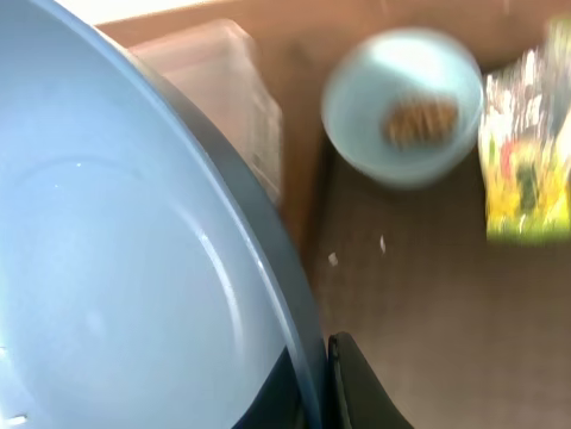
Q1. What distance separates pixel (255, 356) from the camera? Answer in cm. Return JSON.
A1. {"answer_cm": 10.9}

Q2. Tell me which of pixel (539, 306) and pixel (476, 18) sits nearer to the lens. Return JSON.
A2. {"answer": "pixel (539, 306)"}

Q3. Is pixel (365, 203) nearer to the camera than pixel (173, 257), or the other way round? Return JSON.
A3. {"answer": "pixel (173, 257)"}

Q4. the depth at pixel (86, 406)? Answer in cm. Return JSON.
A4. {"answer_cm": 14.4}

